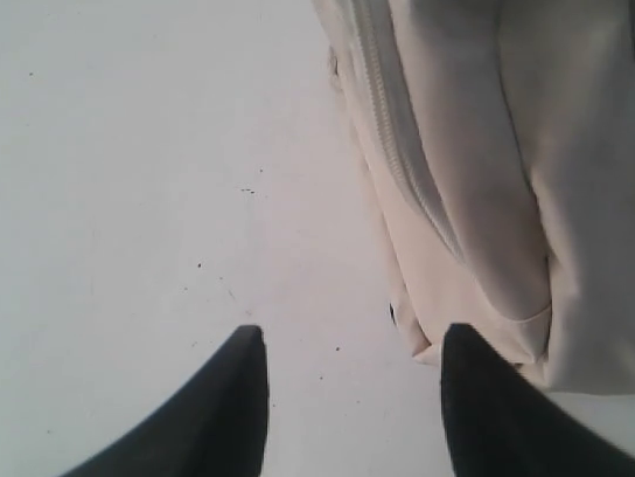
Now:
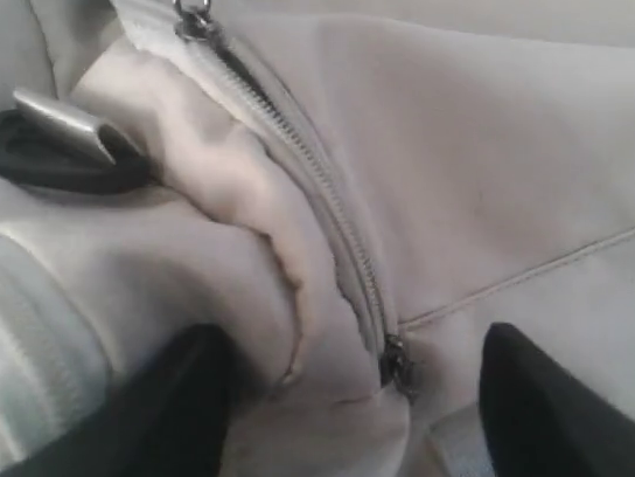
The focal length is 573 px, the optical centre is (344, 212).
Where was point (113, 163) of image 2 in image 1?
out of view
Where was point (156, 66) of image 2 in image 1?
out of view
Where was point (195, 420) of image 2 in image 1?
on the gripper
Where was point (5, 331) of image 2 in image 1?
out of view
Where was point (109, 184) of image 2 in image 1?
out of view
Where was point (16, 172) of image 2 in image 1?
out of view
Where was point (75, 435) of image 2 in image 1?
on the gripper
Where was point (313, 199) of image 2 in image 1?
out of view
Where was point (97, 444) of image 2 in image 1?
on the gripper
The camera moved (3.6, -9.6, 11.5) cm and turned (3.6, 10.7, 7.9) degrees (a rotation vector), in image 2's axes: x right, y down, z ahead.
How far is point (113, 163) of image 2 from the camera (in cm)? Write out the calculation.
Same point in image 1: out of view, so can't triangulate
Estimated depth ≈ 12.4 cm
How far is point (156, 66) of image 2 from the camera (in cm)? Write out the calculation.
Same point in image 1: out of view, so can't triangulate
Estimated depth ≈ 13.7 cm
